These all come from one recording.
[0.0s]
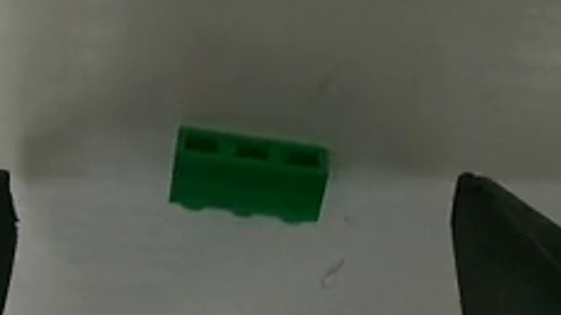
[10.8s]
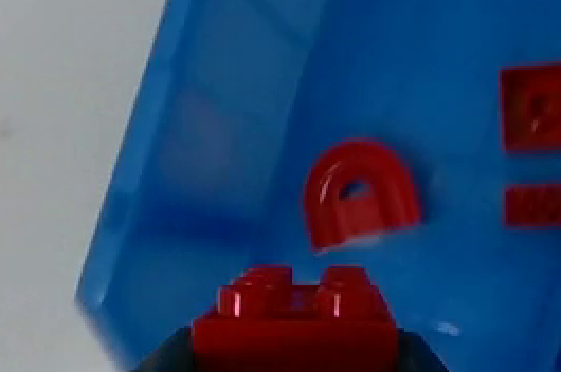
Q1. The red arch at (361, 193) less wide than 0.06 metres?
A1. yes

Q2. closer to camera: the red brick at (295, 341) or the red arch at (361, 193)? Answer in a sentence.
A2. Of the red brick at (295, 341) and the red arch at (361, 193), the camera is closer to the red brick.

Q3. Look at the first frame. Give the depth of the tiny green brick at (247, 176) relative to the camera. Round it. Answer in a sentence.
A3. The range from the camera to the tiny green brick at (247, 176) is 0.15 metres.

